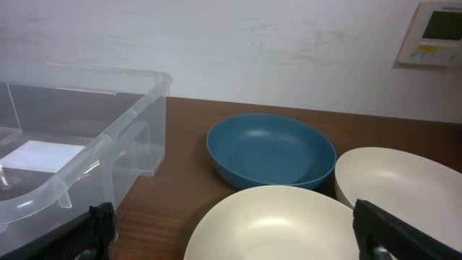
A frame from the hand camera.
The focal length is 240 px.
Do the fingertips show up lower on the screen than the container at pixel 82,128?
Yes.
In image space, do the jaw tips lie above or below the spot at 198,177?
The jaw tips appear below the spot at 198,177 in the photo.
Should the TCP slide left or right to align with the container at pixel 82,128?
I'd say left.
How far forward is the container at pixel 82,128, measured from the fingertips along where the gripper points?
Looks like 29.8 centimetres.
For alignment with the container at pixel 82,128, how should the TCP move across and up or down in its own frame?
It's 25.9 centimetres to the left and 9.8 centimetres down.
